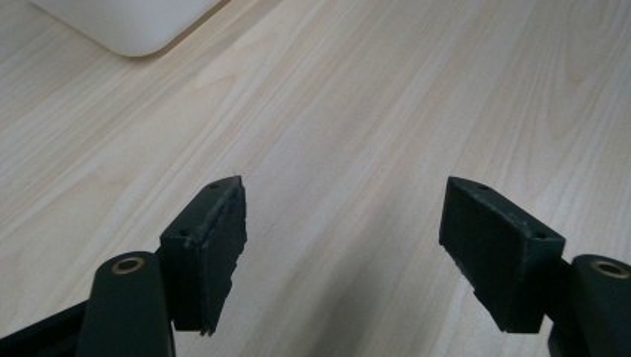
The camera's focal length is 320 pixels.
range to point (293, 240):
14 cm
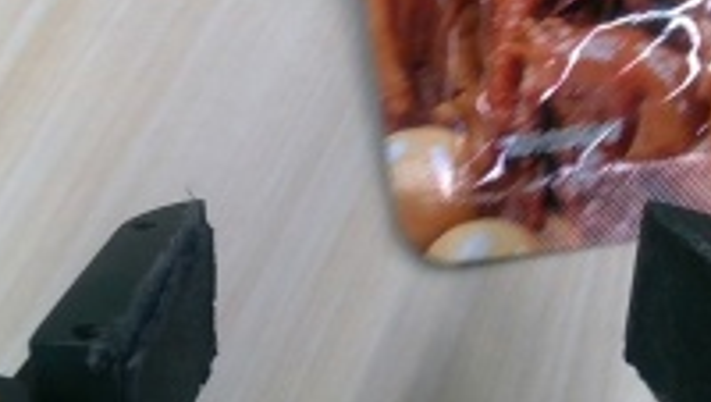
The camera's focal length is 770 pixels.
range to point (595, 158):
16 cm
